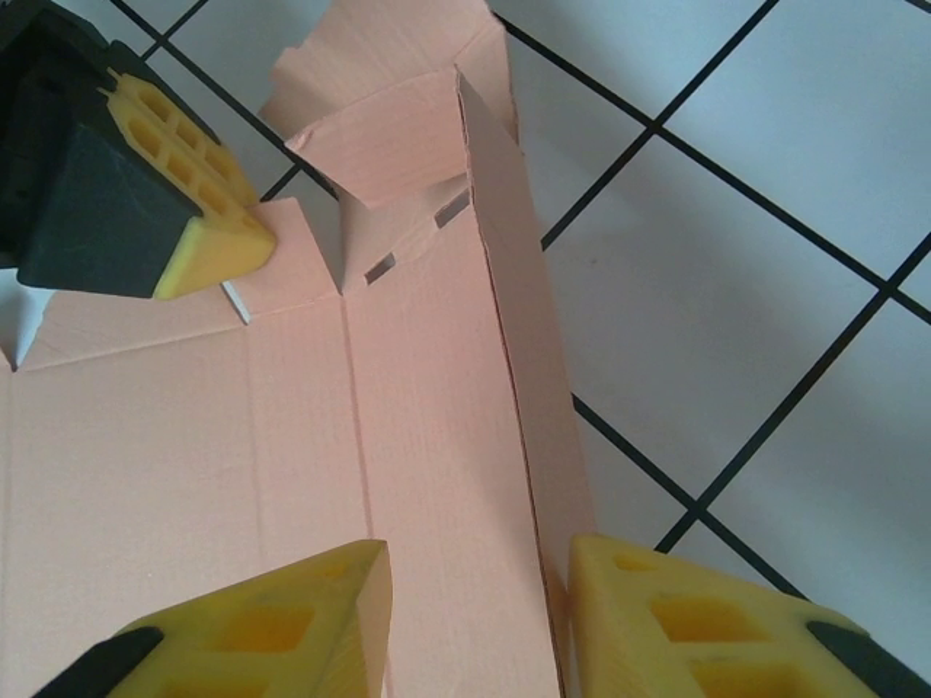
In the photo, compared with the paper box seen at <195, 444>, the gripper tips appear lower.
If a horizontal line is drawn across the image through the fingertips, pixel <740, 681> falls below it.
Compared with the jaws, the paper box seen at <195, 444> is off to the left.
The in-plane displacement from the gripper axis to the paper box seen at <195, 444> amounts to 10 cm left and 5 cm down.
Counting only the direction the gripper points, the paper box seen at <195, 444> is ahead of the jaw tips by 11 cm.
